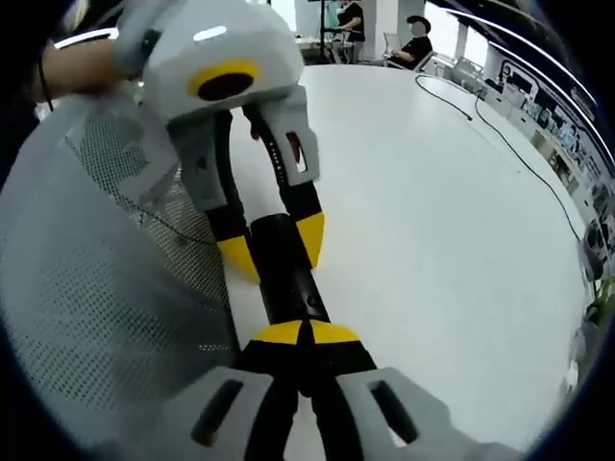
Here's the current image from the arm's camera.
Prompt: Can you tell me whether pixel (373, 210) or pixel (378, 320) is closer to the camera?
Response: pixel (378, 320)

Prompt: Can you tell me whether pixel (385, 258) or pixel (381, 119) is closer to the camera?
Response: pixel (385, 258)

Prompt: Can you tell me whether pixel (382, 131) or pixel (384, 188) is closer to the camera?
Response: pixel (384, 188)

Prompt: Estimate the distance between the camera and pixel (279, 147). Measure in centimeters.
Response: 11.4

Prompt: Between pixel (373, 210) and pixel (378, 320), how far is it? Measure in centimeters.
Response: 10.7

